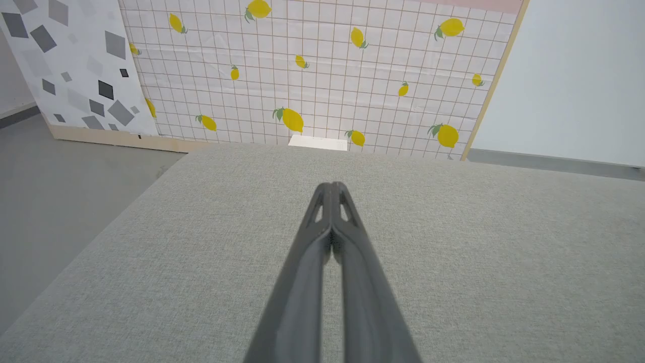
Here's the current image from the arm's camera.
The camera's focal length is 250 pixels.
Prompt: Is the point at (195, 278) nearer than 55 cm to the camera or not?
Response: Yep.

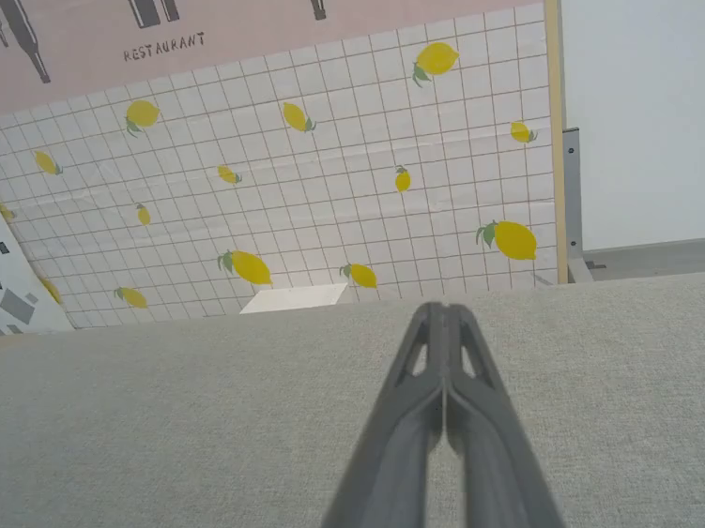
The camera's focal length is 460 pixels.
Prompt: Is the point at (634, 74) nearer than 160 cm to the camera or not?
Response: Yep.

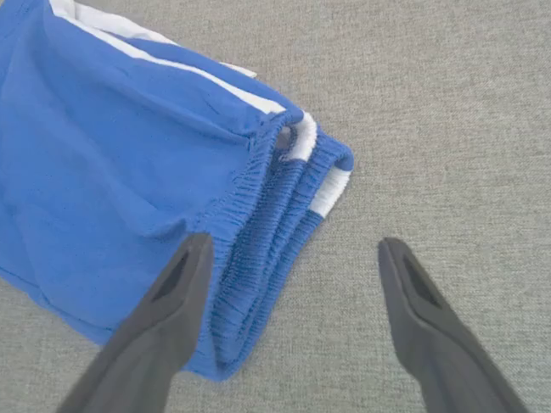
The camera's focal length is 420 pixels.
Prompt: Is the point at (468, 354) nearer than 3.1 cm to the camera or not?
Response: Nope.

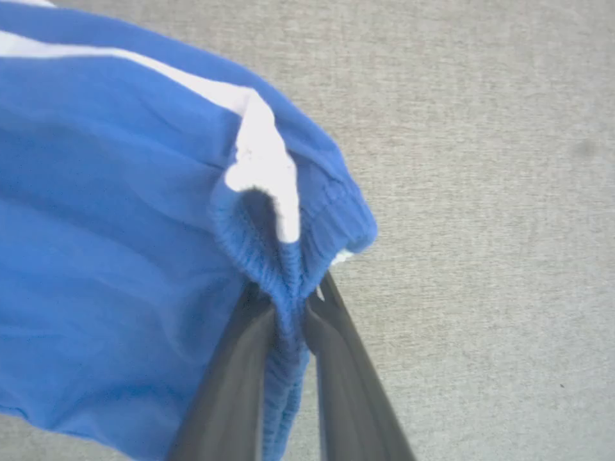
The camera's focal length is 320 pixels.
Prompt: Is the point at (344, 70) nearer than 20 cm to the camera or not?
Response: Yep.

